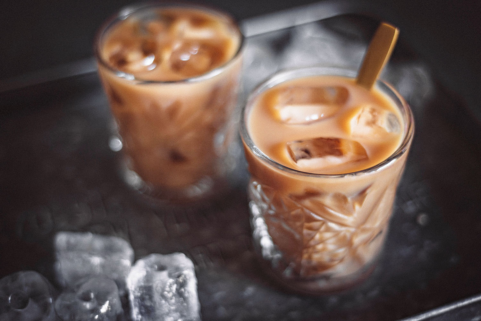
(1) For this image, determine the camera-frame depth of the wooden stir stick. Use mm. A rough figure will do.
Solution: 369
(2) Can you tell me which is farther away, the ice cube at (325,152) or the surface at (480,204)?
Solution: surface at (480,204)
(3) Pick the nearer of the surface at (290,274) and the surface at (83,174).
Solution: surface at (290,274)
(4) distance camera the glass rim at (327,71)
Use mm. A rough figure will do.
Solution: 396
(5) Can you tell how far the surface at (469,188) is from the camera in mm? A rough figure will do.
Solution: 436
